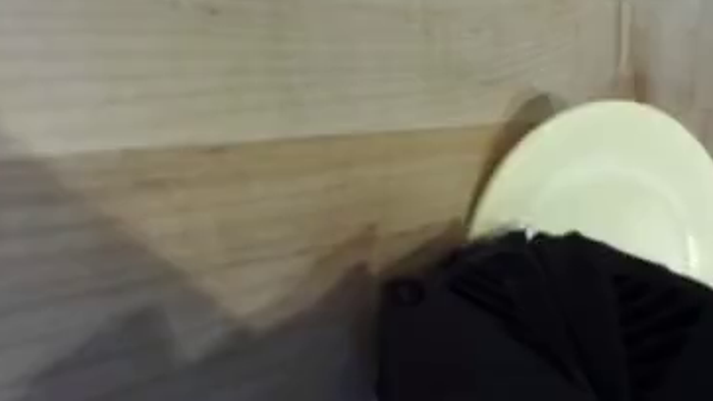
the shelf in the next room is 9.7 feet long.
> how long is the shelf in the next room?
9.7 feet
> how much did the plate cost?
i can't tell the price from a photo.
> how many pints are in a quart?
2 pints
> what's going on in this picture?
a pale round plate sits on a light wooden surface, with a black gripper partly in front of it and shadows across the wood.
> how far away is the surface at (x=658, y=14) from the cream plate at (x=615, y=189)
15.4 cm
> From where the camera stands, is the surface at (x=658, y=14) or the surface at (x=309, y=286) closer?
the surface at (x=309, y=286)
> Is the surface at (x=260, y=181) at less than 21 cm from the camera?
yes
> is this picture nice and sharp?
no, it's pretty blurry and soft.
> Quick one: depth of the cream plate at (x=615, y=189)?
20.7 cm
